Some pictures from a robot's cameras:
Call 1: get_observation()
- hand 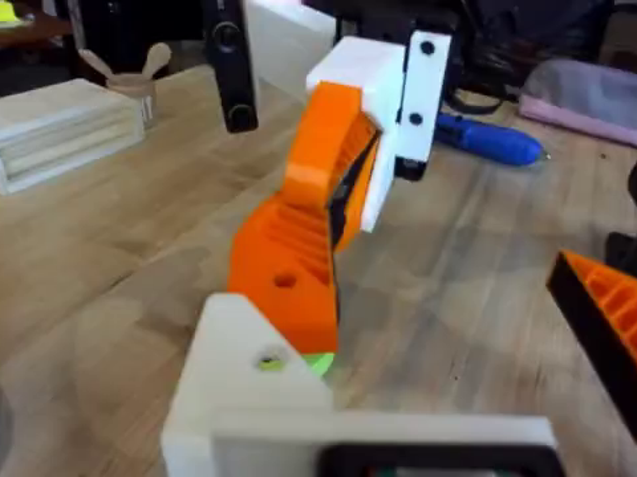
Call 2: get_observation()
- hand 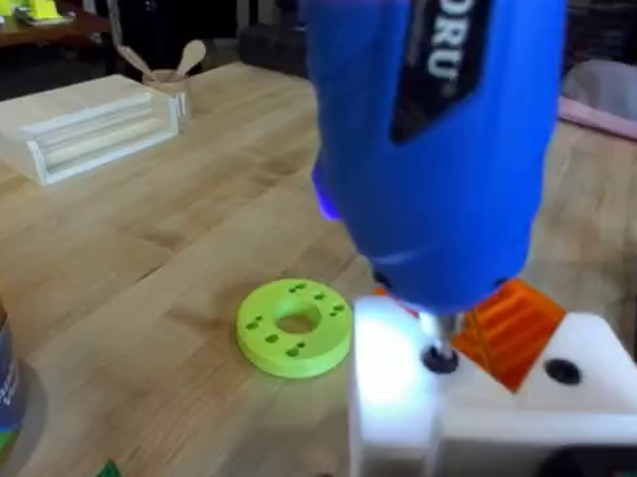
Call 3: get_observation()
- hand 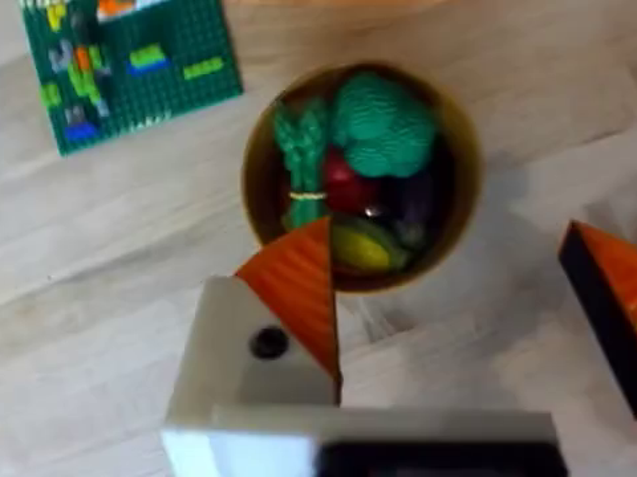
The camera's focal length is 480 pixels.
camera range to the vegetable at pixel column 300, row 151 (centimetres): 30.6
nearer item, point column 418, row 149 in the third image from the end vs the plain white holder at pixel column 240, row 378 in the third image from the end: plain white holder at pixel column 240, row 378 in the third image from the end
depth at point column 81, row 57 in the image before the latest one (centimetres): 336.0
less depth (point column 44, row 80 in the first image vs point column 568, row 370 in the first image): point column 568, row 370 in the first image
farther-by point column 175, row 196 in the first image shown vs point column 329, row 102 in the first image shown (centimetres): 34.9
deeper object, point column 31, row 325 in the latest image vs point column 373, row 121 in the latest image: point column 31, row 325 in the latest image
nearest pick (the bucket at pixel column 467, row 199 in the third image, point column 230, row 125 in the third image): bucket at pixel column 467, row 199 in the third image
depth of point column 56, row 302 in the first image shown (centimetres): 39.4
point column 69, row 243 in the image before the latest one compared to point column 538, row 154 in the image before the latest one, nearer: point column 538, row 154 in the image before the latest one
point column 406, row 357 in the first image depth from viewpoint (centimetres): 37.7
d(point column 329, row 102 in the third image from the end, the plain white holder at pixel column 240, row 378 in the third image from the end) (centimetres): 12.0
